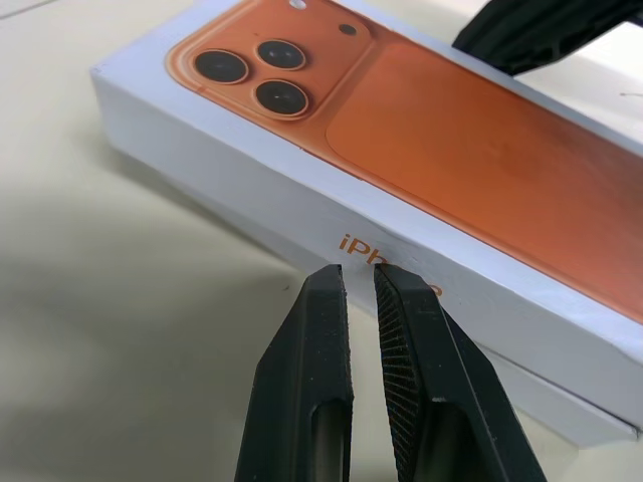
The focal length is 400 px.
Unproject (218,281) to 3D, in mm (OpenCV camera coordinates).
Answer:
(-32, 12, 122)

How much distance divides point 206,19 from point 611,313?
13.7 centimetres

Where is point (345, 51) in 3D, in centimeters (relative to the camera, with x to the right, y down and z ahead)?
(0.8, -6.1, 12.6)

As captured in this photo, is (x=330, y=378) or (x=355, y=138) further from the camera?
(x=355, y=138)

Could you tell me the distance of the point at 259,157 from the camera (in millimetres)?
93

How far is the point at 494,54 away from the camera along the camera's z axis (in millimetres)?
157

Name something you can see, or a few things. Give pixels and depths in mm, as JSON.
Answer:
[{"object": "lid", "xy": [302, 206], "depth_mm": 98}]

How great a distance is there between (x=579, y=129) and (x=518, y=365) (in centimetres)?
8.9

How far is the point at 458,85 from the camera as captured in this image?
13.3cm

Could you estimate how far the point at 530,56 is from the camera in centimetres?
15.5

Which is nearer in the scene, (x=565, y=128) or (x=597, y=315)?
(x=597, y=315)

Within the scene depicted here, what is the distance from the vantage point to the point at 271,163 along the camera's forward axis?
0.305 ft

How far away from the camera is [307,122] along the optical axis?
10.4cm

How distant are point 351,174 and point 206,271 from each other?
0.06 meters

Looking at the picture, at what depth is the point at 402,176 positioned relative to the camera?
3.94 inches

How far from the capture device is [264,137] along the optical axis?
0.10 meters

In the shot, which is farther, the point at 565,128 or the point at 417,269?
the point at 565,128
